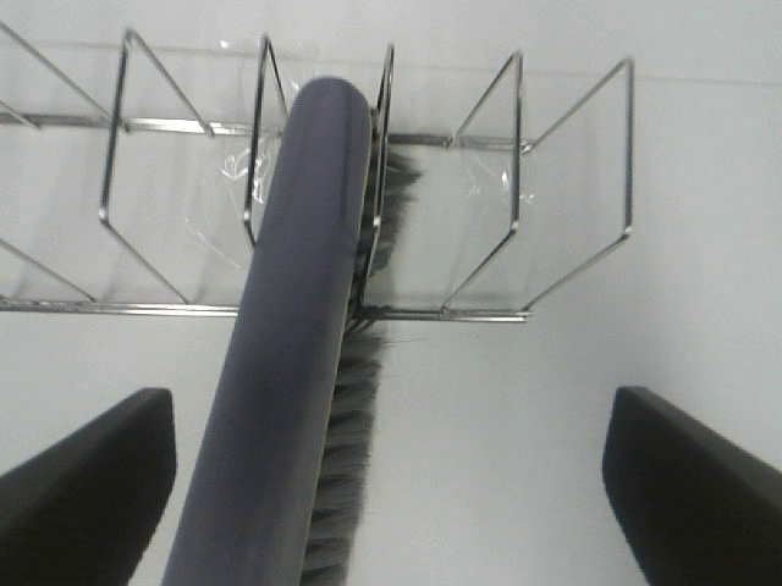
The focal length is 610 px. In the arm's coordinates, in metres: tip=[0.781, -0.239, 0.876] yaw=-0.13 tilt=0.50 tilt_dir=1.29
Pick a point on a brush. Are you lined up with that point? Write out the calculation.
Brush: pixel (287, 354)
Spot straight below the gripper: (355, 386)
Error right in the image: about -0.024 m
Error up in the image: about 0.014 m
Image right, in the arm's axes = (cos(yaw), sin(yaw)) = (cos(-0.13), sin(-0.13)) = (0.992, -0.130)
Image up, in the arm's axes = (-sin(yaw), cos(yaw)) = (0.130, 0.992)
Move = error right * image right + error up * image up = -0.024 * (0.992, -0.130) + 0.014 * (0.130, 0.992) = (-0.022, 0.017) m
New position = tip + move = (0.781, -0.239) + (-0.022, 0.017) = (0.759, -0.222) m
Distance to move = sqrt((-0.022)^2 + 0.017^2) = 0.028 m
Lined up (within 0.02 m)? 0.028 >= 0.02, so no
